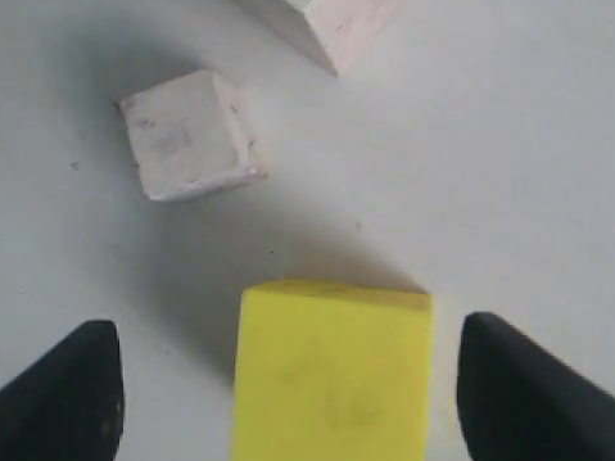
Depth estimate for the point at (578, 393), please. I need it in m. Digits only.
0.090
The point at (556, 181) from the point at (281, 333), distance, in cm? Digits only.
12.2
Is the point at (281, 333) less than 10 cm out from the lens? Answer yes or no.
no
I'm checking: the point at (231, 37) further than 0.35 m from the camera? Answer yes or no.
no
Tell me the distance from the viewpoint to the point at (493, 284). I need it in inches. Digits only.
9.7
